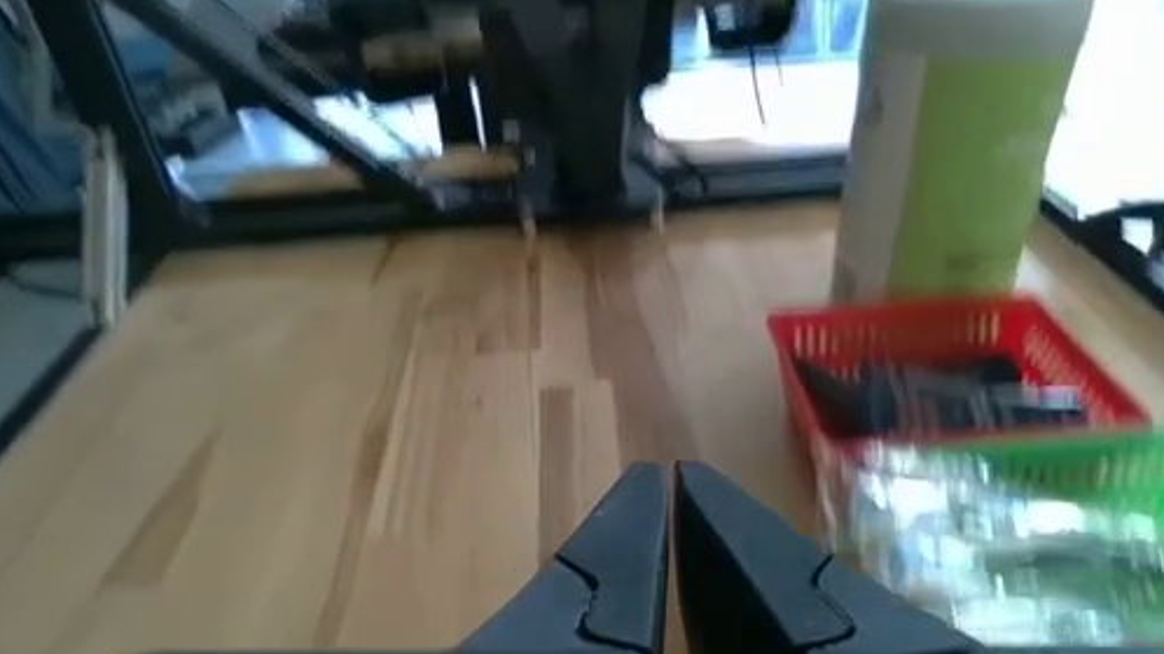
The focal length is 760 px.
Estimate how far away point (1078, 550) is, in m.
0.28
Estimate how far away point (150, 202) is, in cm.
59.9
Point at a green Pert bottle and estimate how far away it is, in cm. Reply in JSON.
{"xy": [978, 17], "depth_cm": 34.5}
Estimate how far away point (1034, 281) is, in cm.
53.2
